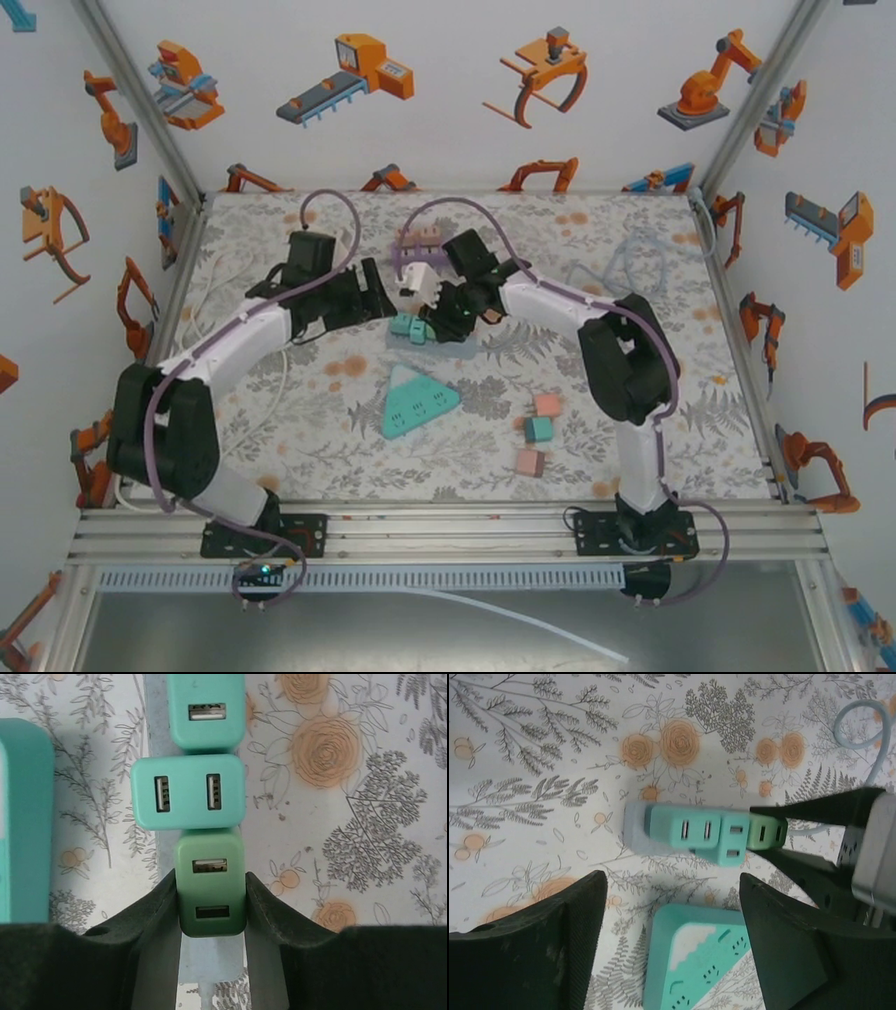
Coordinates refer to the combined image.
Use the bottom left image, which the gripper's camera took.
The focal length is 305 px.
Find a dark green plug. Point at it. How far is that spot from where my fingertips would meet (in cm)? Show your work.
Where the fingertips would meet: pixel (213, 877), depth ~ 14.9 cm
Dark green plug: pixel (210, 885), depth ~ 11.1 cm
Ahead = object depth - fingertip depth = 11.1 - 14.9 = -3.8 cm
Right of the fingertips ~ -0.1 cm
Down from the fingertips ~ -0.2 cm
Total distance = sqrt(ahead**2 + right**2 + down**2) = sqrt((-3.8)**2 + (-0.1)**2 + (-0.2)**2) = 3.8 cm
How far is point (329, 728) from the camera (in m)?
0.17
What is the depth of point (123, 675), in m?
0.16
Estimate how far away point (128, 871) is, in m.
0.19
